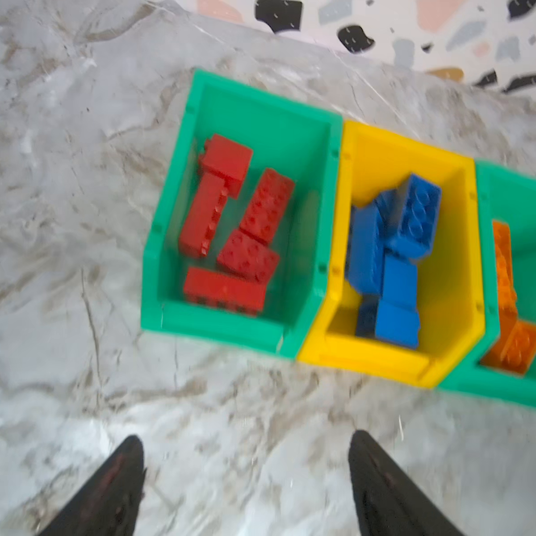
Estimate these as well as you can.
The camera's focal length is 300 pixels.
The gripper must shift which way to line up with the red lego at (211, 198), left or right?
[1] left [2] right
1
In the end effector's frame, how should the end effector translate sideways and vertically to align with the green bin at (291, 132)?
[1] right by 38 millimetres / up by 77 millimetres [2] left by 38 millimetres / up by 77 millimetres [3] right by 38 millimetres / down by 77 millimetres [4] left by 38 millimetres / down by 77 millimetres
1
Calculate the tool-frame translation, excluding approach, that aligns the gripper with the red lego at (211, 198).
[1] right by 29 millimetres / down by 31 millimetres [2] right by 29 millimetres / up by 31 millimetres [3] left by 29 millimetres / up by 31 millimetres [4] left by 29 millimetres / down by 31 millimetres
3
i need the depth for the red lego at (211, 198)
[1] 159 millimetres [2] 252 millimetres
2
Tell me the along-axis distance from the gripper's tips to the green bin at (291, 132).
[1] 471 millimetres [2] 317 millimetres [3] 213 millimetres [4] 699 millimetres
3
